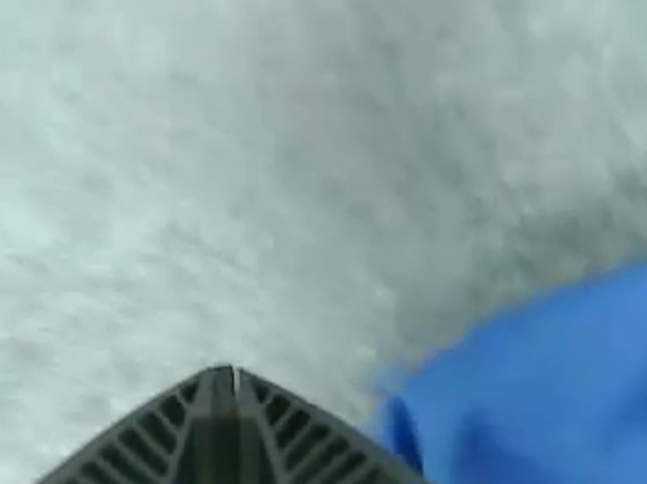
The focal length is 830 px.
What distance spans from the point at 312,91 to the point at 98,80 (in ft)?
0.22

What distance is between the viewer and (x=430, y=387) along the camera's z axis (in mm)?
190

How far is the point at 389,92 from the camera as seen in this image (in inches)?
9.71

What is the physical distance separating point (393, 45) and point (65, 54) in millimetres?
100

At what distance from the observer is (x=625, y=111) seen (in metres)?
0.24

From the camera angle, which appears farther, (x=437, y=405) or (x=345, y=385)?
(x=345, y=385)

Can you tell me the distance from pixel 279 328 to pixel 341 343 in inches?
0.73

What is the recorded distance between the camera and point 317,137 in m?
0.25

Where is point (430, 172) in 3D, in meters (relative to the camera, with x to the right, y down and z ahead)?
(0.031, -0.020, 0.243)

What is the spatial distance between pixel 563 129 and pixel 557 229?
0.094ft

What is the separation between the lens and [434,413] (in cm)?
18.8

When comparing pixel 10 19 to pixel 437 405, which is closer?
pixel 437 405

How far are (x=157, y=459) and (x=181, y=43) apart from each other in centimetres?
17.0

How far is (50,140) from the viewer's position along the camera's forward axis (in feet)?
0.82

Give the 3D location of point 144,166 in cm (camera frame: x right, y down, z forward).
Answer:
(-5.4, -2.3, 24.9)

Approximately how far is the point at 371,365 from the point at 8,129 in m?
0.13

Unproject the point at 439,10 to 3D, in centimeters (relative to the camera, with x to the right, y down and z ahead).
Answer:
(3.4, -6.8, 24.8)

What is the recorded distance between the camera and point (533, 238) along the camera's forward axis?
0.24 metres

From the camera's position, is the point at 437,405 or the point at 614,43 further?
the point at 614,43

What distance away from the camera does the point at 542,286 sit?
238 mm

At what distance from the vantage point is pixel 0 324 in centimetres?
24.5
